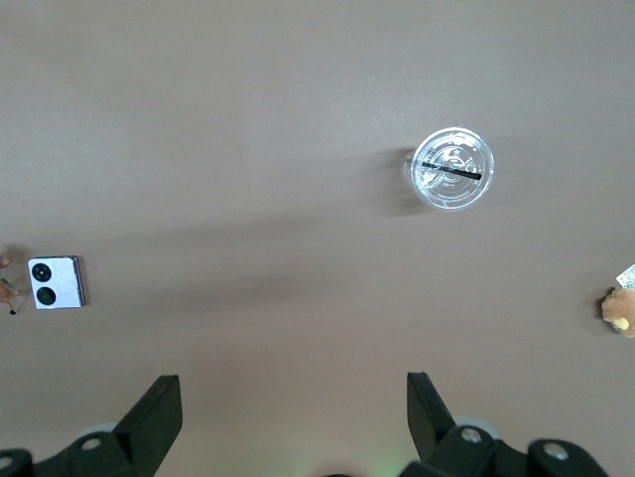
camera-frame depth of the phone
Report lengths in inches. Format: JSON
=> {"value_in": 24.3}
